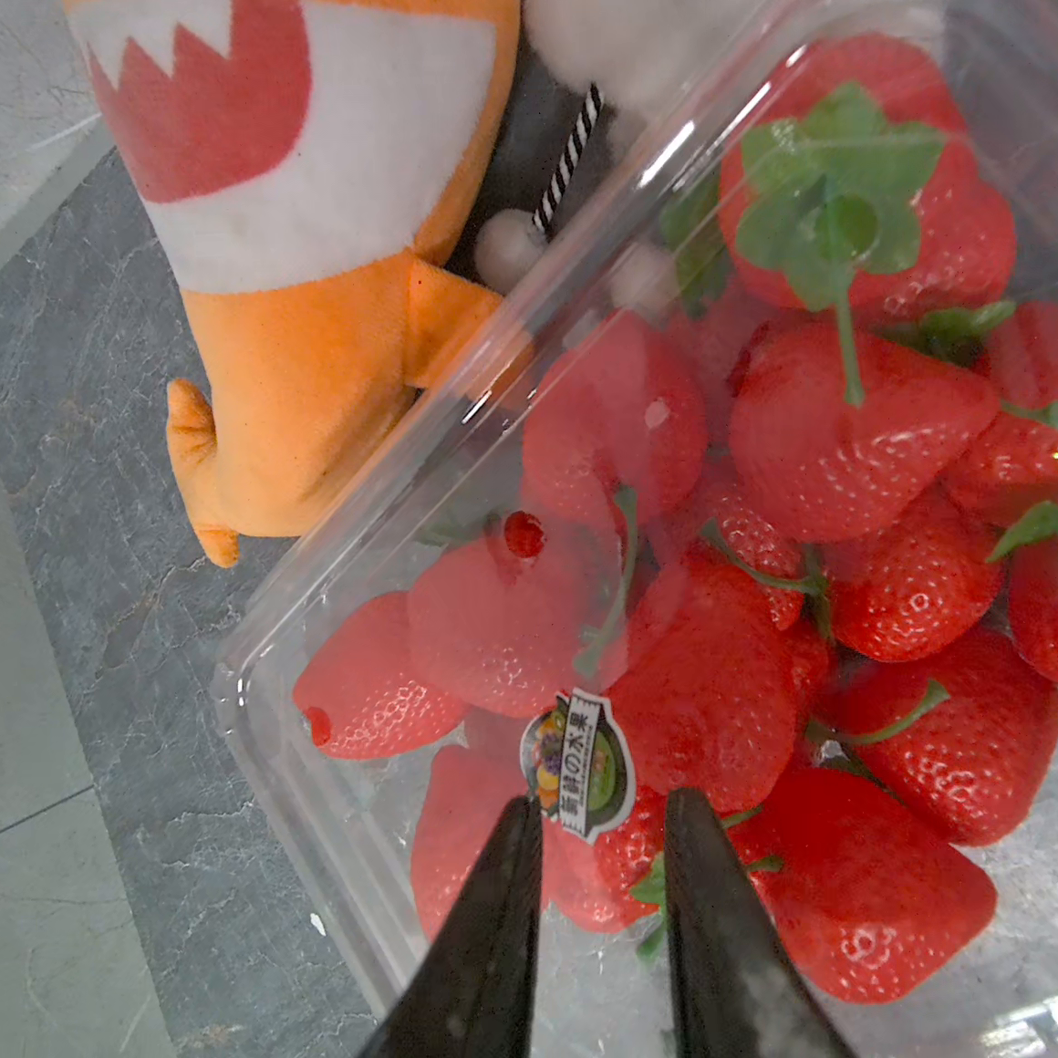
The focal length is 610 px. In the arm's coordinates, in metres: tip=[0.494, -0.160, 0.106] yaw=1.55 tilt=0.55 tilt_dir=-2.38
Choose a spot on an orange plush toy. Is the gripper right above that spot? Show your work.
Orange plush toy: at (304, 94)
Going straight down, the gripper lands at: (628, 799)
Error right in the picture ~ -0.069 m
Error up in the picture ~ 0.122 m
Picture right, in the arm's axes = (cos(yaw), sin(yaw)) = (cos(1.55), sin(1.55)) = (0.021, 1.000)
Picture up, in the arm's axes = (-sin(yaw), cos(yaw)) = (-1.000, 0.021)
Move = error right * picture right + error up * picture up = -0.069 * (0.021, 1.000) + 0.122 * (-1.000, 0.021) = (-0.123, -0.066) m
Goal = tip + move = (0.494, -0.160) + (-0.123, -0.066) = (0.371, -0.226) m
Length of the move = sqrt((-0.123)**2 + (-0.066)**2) = 0.140 m
Lined up (within 0.02 m)? 0.140 >= 0.02, so no
